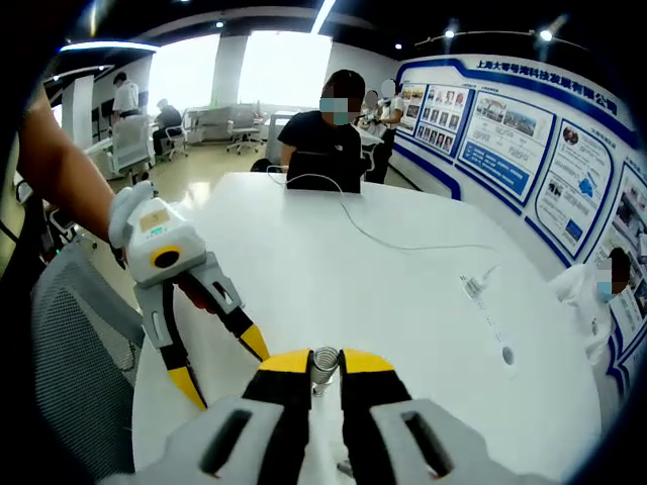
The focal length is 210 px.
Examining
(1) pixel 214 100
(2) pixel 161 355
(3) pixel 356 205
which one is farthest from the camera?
(1) pixel 214 100

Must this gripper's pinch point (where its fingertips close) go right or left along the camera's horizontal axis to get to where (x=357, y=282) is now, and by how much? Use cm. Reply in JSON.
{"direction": "right", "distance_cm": 4.7}

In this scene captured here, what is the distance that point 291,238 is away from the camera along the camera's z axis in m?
0.416

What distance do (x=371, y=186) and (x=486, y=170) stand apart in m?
2.089

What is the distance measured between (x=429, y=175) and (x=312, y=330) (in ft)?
10.848

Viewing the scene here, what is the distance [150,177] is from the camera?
7.242 ft

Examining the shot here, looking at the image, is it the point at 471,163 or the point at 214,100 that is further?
the point at 214,100

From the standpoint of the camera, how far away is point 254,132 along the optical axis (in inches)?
133.19

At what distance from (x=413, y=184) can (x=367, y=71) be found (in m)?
2.751

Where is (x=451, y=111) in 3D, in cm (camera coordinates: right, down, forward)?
(176.8, -196.2, 217.8)

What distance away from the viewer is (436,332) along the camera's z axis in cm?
29.4

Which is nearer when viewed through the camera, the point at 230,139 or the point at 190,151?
the point at 190,151

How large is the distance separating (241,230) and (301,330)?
0.247 meters

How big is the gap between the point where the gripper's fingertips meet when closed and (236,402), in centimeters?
8.3

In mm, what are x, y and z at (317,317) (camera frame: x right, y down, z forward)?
(-13, 96, 288)

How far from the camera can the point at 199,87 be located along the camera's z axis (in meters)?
2.730

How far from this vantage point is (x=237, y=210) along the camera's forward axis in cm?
46.2

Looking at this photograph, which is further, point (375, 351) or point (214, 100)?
point (214, 100)

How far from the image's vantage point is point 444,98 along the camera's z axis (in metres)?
2.244

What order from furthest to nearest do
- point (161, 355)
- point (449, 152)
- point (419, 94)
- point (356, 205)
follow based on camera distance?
point (419, 94), point (449, 152), point (356, 205), point (161, 355)

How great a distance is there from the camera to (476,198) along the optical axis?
2.025 m

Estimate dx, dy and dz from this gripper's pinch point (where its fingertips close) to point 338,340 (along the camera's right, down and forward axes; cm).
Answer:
(1.1, 5.9, 14.0)

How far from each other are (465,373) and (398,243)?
0.320 meters

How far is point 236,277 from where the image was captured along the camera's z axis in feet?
1.032

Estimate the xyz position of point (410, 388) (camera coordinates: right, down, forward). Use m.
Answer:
(0.109, 0.181, 0.218)

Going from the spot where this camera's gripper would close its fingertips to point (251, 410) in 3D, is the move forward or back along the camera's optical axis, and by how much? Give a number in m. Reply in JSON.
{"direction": "back", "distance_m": 0.078}

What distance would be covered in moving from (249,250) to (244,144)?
3827 millimetres
